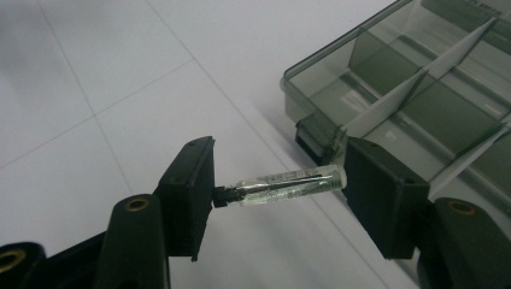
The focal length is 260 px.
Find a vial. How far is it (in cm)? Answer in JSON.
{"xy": [279, 187], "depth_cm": 8.3}
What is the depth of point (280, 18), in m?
0.236
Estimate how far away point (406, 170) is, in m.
0.072
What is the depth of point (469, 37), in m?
0.154
